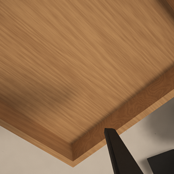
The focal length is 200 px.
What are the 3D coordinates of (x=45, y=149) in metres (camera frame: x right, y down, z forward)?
(-0.043, 0.063, 0.204)

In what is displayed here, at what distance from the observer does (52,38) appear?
169 mm

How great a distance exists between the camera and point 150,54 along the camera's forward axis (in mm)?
188

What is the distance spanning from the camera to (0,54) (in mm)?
170

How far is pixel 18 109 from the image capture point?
0.666ft

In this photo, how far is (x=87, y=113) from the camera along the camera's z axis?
21.6cm

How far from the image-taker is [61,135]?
229mm

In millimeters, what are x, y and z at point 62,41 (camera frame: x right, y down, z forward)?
(-21, -38, 171)

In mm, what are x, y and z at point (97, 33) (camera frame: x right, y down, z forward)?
(8, -44, 171)

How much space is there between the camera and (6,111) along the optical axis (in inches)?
7.48

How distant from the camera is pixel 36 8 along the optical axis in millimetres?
154

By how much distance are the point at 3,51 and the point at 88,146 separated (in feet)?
0.416

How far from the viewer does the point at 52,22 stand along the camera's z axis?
0.530 feet

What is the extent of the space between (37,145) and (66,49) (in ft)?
0.329

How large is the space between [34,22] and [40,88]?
63 millimetres

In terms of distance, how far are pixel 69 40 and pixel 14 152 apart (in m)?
0.157

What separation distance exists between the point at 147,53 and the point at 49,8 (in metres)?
0.093
